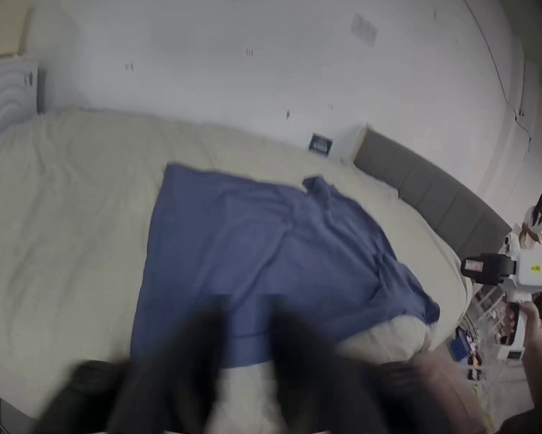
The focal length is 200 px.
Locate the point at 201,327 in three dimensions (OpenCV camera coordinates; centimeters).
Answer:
(-2.9, 4.8, 7.6)

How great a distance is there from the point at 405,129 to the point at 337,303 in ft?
6.103

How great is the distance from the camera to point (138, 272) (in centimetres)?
21.9

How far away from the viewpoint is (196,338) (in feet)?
0.222

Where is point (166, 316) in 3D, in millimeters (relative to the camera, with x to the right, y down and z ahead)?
(-115, 116, 193)

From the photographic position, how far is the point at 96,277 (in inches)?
7.12

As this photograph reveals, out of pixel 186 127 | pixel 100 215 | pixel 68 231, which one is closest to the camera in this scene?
pixel 68 231

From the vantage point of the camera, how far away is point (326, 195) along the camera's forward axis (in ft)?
1.995

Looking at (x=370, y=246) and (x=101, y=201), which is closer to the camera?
(x=101, y=201)

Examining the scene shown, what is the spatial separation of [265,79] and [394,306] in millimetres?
1191

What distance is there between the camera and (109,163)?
0.366 metres

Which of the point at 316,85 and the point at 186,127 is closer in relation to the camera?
the point at 186,127

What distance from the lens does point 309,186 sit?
0.660 m

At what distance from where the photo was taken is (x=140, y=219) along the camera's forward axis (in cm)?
28.8

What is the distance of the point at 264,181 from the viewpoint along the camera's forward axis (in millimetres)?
575

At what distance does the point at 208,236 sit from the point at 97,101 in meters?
1.166

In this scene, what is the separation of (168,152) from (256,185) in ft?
0.918

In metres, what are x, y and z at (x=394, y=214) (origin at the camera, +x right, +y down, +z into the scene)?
(0.556, -0.005, 0.817)

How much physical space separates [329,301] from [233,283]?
0.164 metres

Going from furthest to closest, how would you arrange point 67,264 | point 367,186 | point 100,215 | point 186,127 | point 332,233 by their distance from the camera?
point 367,186 → point 186,127 → point 332,233 → point 100,215 → point 67,264

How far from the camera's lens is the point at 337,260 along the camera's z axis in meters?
0.407

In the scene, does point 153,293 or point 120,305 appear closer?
point 120,305

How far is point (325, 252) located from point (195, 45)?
1.139 m
